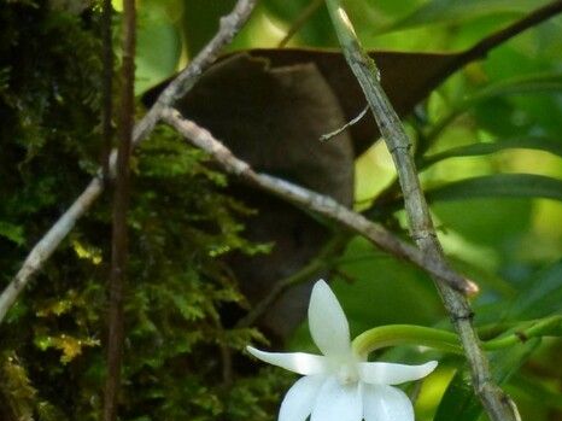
open gripper how much for the thin twig near (316, 203) (centimetres)? Number only.
0.3
Give me the longest visible dimension of the thin twig near (316, 203). Give it in centimetres. Number only.
6.9
how far the green leaf near (532, 144) from the white orchid flower near (343, 392)
Give it in centimetres. Number only.
16.7
